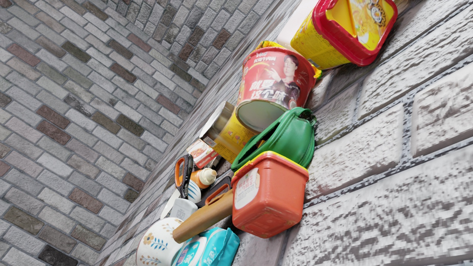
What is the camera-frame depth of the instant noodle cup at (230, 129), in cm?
69.0
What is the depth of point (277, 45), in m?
0.635
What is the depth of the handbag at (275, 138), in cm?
52.2
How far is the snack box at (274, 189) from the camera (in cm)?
42.2
